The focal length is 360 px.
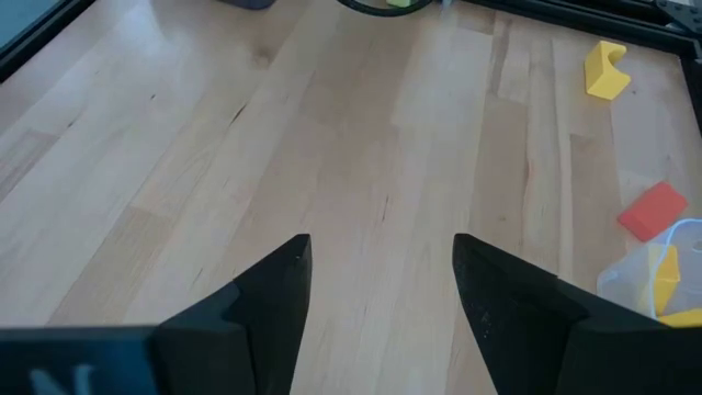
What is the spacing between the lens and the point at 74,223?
28.3 cm

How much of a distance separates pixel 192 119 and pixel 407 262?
0.810 feet

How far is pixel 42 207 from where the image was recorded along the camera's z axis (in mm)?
288

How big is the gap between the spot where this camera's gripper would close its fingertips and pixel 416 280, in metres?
0.19

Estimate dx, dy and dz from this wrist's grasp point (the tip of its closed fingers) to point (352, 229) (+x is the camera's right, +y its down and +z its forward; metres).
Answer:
(-0.010, 0.010, 0.193)

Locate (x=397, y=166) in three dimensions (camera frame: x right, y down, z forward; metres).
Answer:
(0.043, -0.030, 0.339)

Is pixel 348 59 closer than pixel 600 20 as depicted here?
Yes

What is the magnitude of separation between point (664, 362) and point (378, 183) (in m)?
0.29

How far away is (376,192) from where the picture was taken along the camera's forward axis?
322mm

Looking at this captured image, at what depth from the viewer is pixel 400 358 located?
0.26m

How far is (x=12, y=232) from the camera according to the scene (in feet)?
0.91

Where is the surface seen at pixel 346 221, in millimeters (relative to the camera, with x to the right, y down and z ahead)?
(-5, 21, 305)

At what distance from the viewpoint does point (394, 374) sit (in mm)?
251

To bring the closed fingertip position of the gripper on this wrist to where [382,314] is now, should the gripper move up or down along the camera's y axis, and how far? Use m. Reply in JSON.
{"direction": "down", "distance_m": 0.072}

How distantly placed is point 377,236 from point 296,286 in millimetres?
219

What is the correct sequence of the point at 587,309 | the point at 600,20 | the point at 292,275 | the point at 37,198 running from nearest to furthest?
1. the point at 587,309
2. the point at 292,275
3. the point at 37,198
4. the point at 600,20

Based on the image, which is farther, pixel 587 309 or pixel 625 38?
pixel 625 38

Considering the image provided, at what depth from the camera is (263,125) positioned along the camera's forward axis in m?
0.35

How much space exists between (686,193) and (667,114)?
111mm

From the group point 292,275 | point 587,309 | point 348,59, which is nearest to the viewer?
point 587,309

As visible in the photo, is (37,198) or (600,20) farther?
(600,20)

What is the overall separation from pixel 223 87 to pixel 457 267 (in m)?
0.34

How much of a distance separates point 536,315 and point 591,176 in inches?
14.17

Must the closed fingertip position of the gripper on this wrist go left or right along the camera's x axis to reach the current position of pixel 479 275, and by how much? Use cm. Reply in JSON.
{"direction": "right", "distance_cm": 2.1}

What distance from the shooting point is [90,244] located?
10.88 inches

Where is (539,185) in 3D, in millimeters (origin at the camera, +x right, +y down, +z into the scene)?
(183, -11, 343)

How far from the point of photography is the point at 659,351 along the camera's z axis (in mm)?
42
